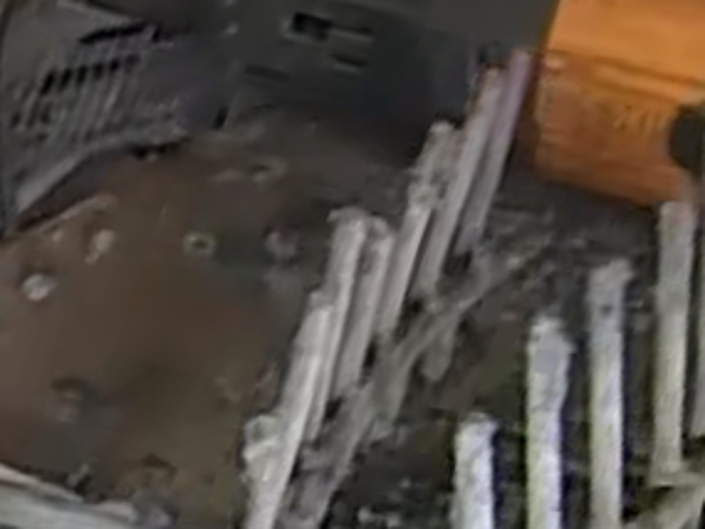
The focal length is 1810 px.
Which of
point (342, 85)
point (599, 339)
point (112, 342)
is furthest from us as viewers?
point (342, 85)

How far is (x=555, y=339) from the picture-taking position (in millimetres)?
287

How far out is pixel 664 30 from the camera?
0.464 meters

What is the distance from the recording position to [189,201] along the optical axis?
19.64 inches

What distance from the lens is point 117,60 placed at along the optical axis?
1.378 meters

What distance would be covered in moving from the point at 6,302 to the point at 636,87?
0.552 feet

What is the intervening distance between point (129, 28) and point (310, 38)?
875 millimetres

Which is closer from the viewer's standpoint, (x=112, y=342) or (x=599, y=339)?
(x=599, y=339)

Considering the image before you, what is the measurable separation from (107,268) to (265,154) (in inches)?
2.78

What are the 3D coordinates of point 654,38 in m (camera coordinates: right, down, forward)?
(0.078, -0.059, 0.464)

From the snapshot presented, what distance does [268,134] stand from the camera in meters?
0.526

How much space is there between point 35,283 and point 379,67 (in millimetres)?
115

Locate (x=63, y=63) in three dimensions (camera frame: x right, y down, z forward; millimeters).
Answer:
(-212, -149, 1363)

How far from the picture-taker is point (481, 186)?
16.36 inches

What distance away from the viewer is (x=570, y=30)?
1.571 ft

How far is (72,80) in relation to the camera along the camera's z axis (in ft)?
4.499

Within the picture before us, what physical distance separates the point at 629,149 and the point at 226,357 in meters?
0.121

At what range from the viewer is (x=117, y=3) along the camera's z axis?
1415mm

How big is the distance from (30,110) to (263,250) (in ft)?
3.073

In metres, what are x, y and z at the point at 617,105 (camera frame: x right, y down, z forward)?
(0.069, -0.042, 0.471)

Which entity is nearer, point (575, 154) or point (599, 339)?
point (599, 339)

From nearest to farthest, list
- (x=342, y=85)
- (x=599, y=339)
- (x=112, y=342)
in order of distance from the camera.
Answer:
(x=599, y=339), (x=112, y=342), (x=342, y=85)
